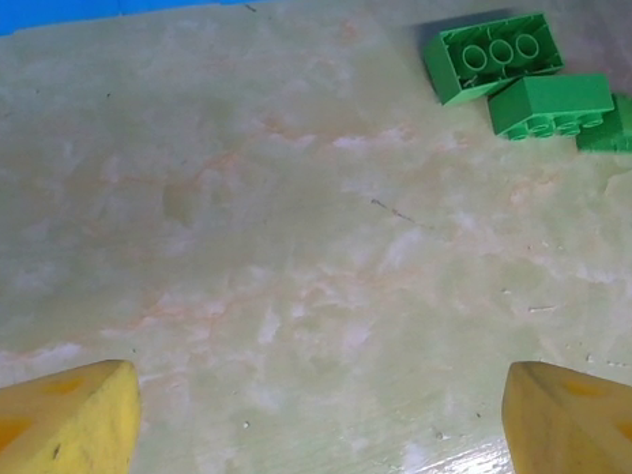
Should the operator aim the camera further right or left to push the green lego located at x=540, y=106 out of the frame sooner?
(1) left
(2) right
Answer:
(1) left
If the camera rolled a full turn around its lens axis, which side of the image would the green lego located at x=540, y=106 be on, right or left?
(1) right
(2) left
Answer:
(1) right
